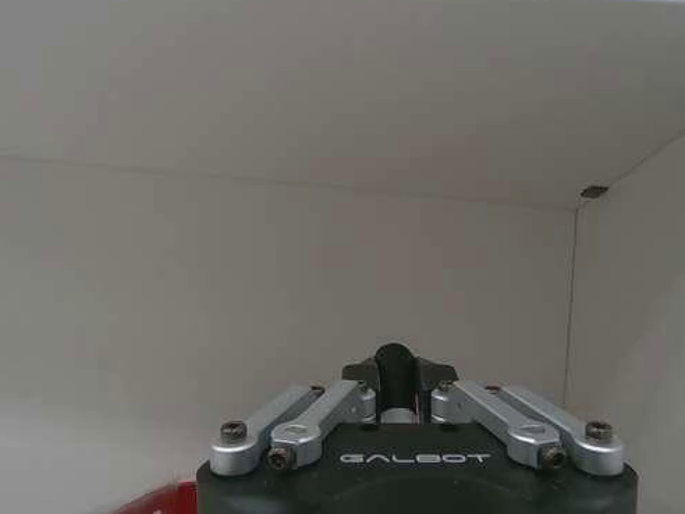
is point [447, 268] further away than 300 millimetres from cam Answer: Yes.
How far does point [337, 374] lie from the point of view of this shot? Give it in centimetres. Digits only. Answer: 37.8
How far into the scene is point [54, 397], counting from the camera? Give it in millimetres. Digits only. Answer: 397
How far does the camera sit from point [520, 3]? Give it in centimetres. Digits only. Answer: 15.9
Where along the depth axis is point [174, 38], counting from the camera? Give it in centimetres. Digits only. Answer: 20.9
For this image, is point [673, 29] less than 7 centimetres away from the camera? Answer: No.
